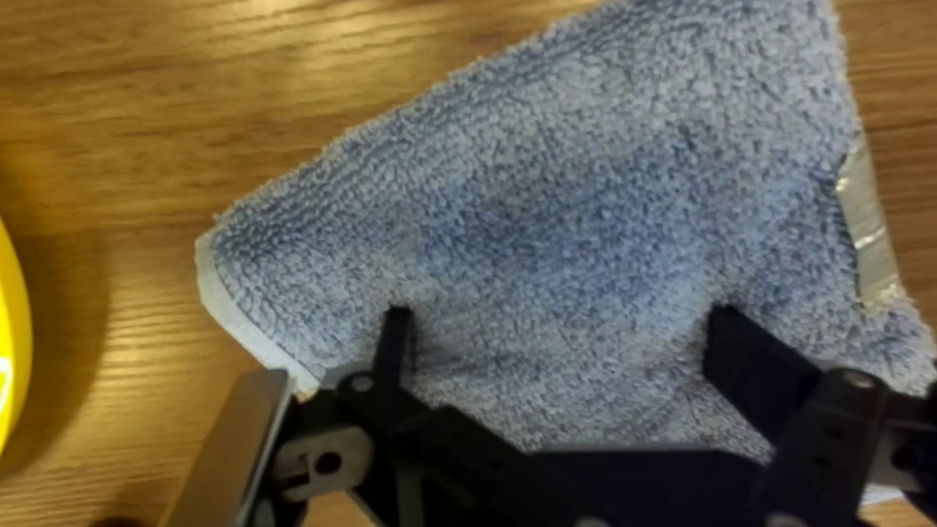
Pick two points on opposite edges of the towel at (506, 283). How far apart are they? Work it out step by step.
True size ≈ 18.3 cm
Edges: (257, 357), (872, 175)
Apparent size = √((872 − 257)² + (357 − 175)²) = 641 px
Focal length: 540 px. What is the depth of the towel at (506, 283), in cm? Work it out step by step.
Distance = focal length × true size ÷ apparent size = 540 × 18.3 ÷ 641 = 15.4 cm
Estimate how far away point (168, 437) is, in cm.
18.5
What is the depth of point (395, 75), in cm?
14.7
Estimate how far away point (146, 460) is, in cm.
18.8
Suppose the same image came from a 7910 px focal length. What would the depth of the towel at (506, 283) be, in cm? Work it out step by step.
Distance = focal length × true size ÷ apparent size = 7910 × 18.3 ÷ 641 = 225.8 cm
